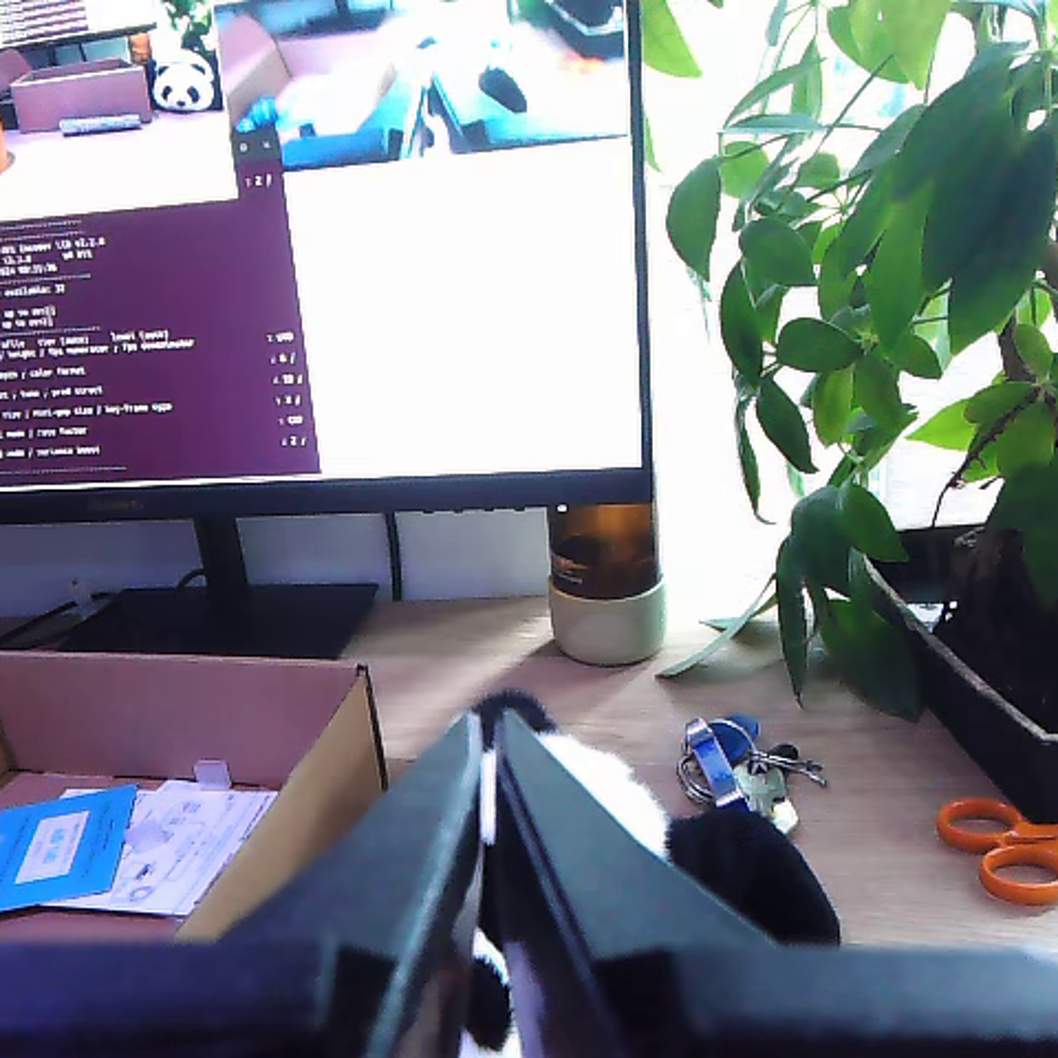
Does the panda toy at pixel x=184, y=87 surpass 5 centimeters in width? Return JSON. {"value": false}
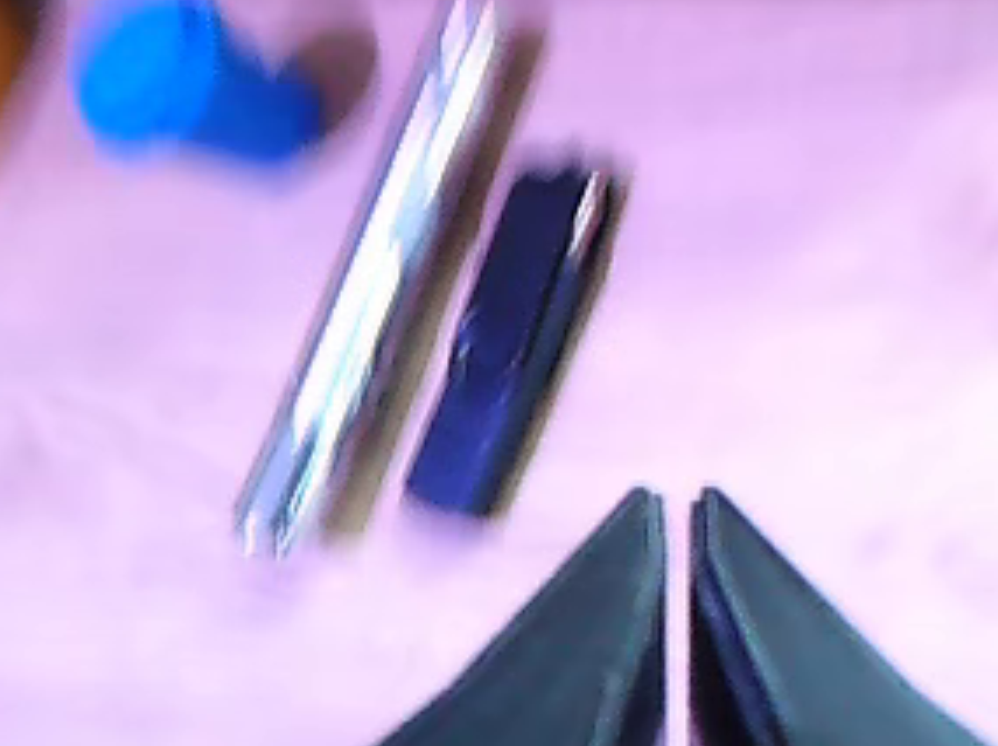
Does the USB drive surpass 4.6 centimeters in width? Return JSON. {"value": false}
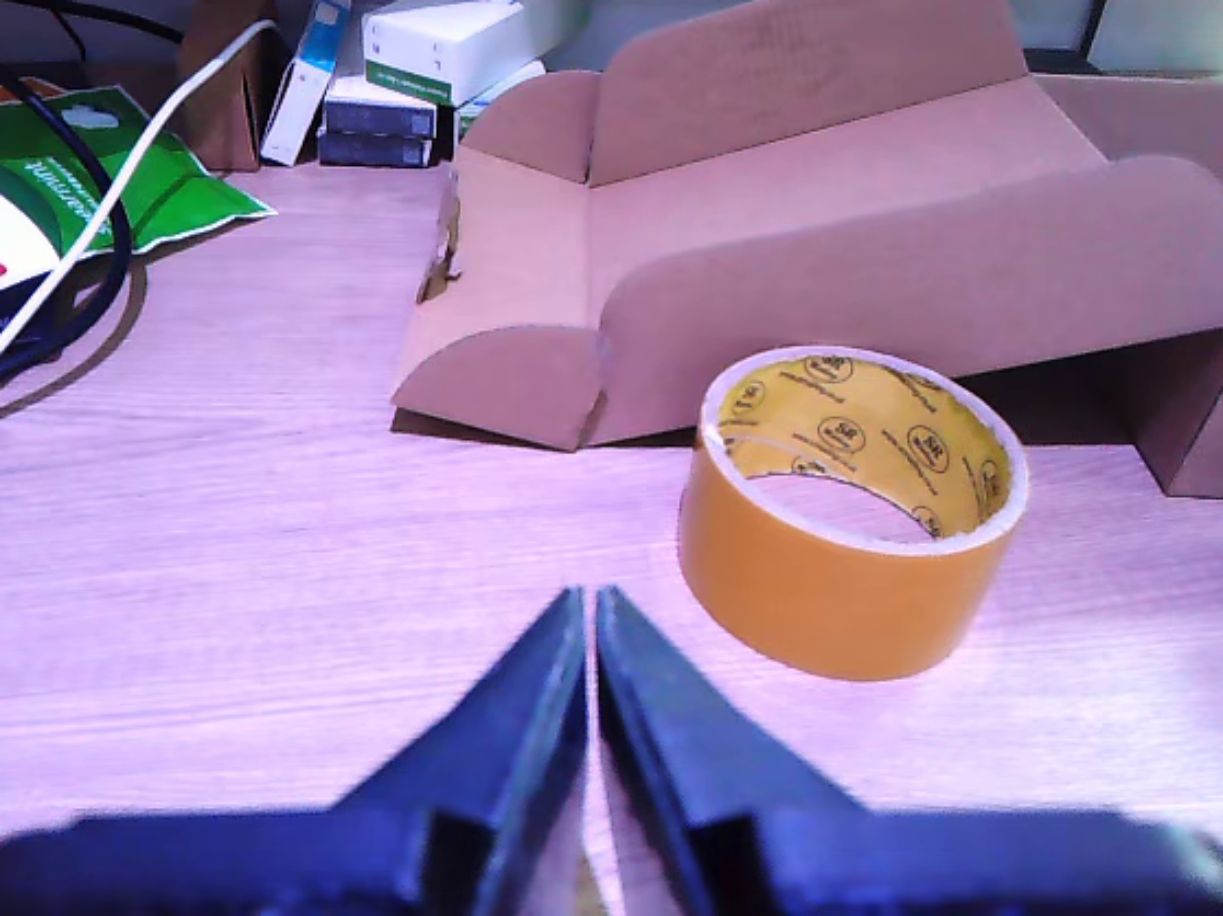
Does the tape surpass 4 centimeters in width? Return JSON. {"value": true}
